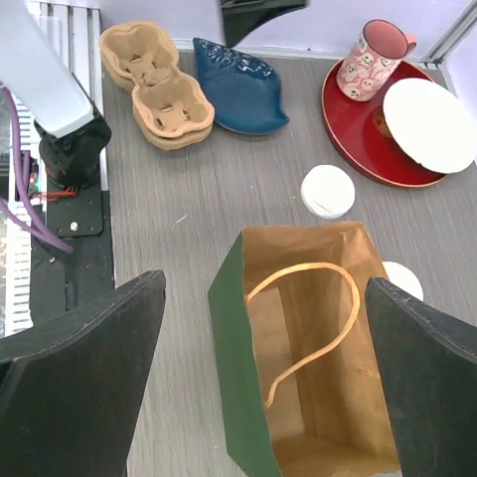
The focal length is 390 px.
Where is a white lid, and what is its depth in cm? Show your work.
Pixel: (327, 189)
Edges: (309, 172), (347, 211)
Span in the image = √((347 − 309)² + (211 − 172)²) = 54 px
Real span ≈ 9.0 cm
Depth = focal length × real span ÷ span in the image = 390 × 9.0 ÷ 54 = 65.0 cm
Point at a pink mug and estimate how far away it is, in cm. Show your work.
Pixel: (383, 45)
Edges: (355, 44), (390, 74)
Span in the image = √((390 − 355)² + (74 − 44)²) = 46 px
Real span ≈ 7.9 cm
Depth = focal length × real span ÷ span in the image = 390 × 7.9 ÷ 46 = 67.0 cm
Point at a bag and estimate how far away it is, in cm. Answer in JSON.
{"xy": [294, 345], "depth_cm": 55.4}
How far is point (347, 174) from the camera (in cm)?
69.3
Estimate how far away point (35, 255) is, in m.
0.51
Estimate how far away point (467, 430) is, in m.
0.07
